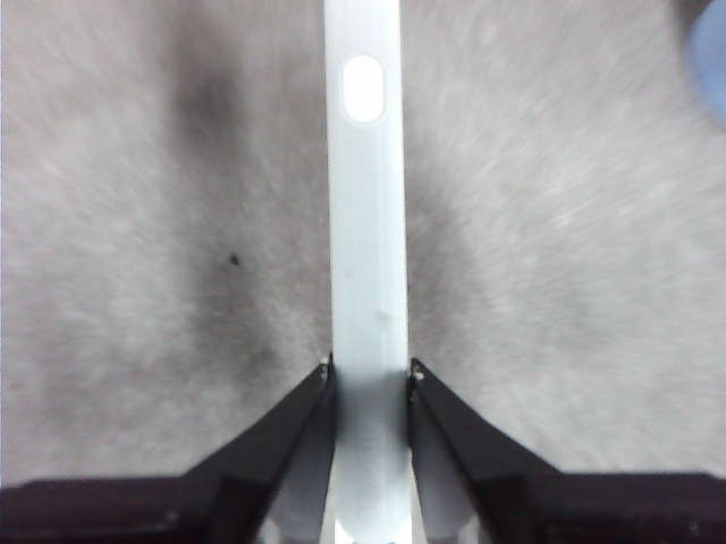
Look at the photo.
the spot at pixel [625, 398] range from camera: 7.0 inches.
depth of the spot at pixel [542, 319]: 7.1 inches.
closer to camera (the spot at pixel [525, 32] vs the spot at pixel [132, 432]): The spot at pixel [132, 432].
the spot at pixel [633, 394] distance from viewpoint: 7.1 inches.
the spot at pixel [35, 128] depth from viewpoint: 7.0 inches.
